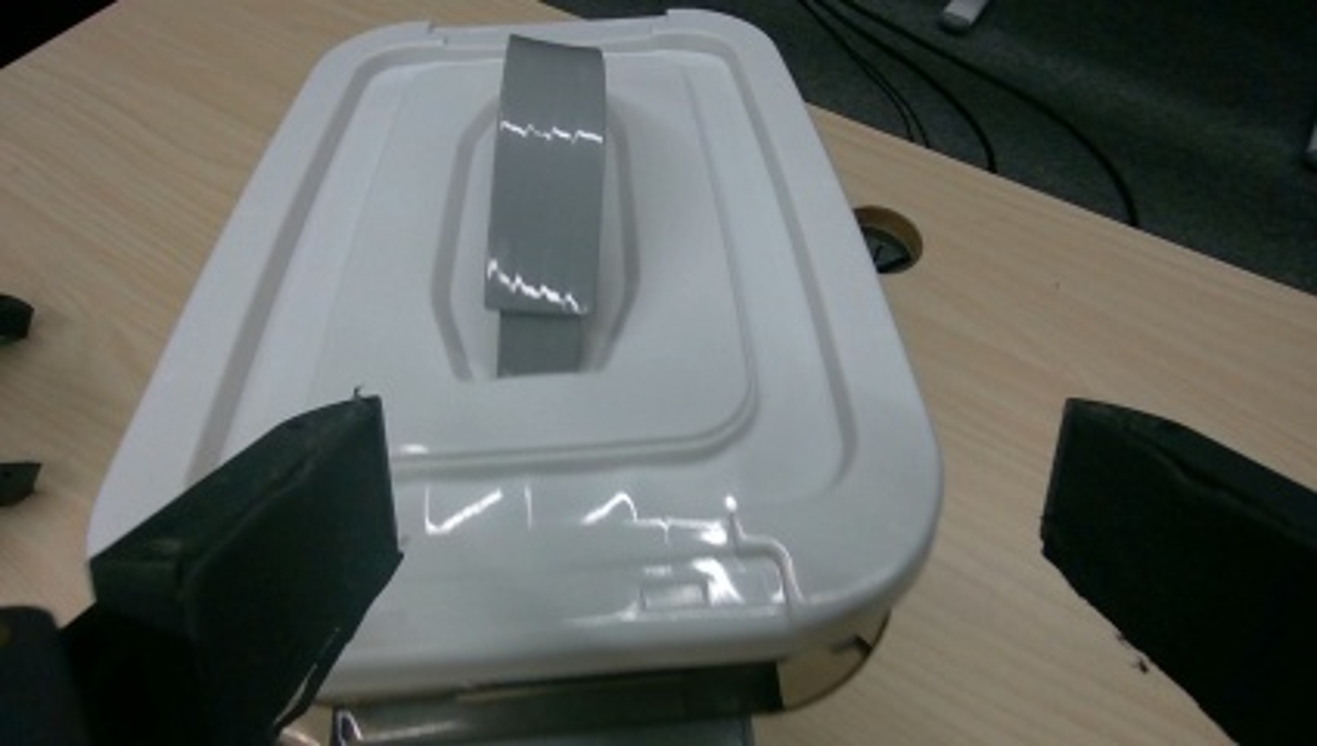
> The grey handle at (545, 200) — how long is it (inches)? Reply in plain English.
Around 3.7 in, longest side.
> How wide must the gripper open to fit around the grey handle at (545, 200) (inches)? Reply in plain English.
Around 1.1 in, I'd say.
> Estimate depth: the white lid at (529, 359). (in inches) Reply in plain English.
7.1 in or so.
